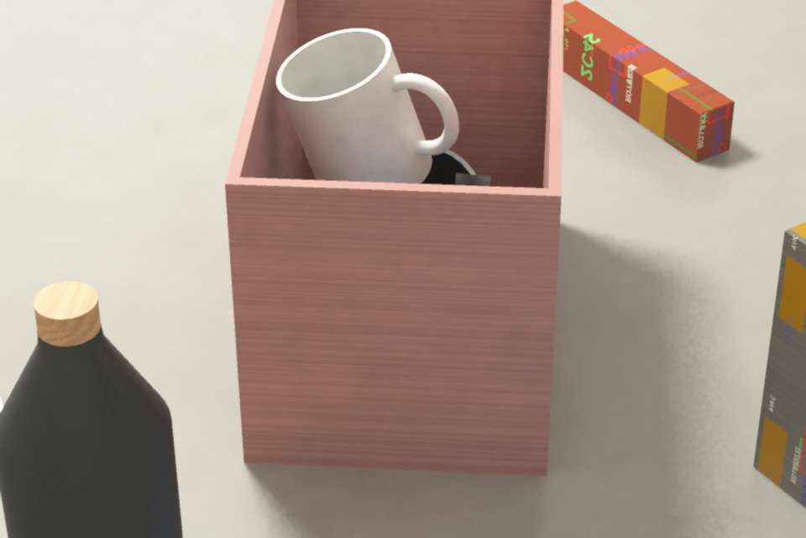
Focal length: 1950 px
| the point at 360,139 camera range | 1.27 metres |
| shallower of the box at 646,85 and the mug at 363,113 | the mug |
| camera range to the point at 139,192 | 1.55 metres |
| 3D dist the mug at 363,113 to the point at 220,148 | 0.37 metres |
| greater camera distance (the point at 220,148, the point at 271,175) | the point at 220,148 |
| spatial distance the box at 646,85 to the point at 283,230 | 0.53 metres |
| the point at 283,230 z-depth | 1.18 metres |
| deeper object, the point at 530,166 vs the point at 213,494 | the point at 530,166 |
